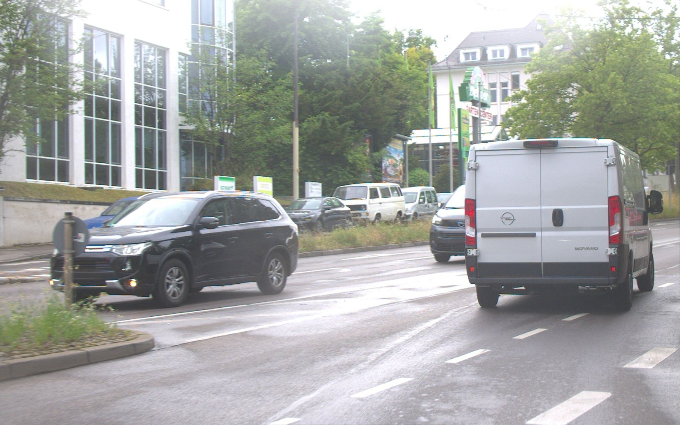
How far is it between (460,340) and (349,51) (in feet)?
174

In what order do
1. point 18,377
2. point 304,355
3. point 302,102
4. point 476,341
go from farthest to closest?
point 302,102, point 476,341, point 304,355, point 18,377

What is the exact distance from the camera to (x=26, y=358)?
10.5 metres

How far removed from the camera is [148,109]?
48661 millimetres

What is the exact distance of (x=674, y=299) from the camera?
1781cm

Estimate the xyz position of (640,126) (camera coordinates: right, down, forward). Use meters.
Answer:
(14.39, -3.84, 57.77)

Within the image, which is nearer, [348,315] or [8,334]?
[8,334]

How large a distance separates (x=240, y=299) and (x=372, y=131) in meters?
41.7

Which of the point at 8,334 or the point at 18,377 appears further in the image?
the point at 8,334

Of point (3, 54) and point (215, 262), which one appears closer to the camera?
point (215, 262)

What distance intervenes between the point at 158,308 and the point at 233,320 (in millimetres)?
2322

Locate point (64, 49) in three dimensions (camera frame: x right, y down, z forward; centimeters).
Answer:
(-986, -570, 4383)

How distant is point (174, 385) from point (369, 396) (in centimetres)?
170

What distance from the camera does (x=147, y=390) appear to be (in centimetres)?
980

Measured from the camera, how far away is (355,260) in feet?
95.5

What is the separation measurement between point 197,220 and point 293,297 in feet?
7.17

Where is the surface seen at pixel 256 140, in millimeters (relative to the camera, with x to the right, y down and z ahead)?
(-3476, -2894, 51994)

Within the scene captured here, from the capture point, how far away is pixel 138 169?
157ft

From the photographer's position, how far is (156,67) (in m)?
49.6

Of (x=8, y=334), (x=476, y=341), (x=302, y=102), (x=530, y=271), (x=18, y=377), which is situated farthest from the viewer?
(x=302, y=102)

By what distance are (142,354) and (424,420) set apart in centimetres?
397

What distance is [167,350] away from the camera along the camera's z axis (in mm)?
11997

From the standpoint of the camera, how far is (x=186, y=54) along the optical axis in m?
51.8
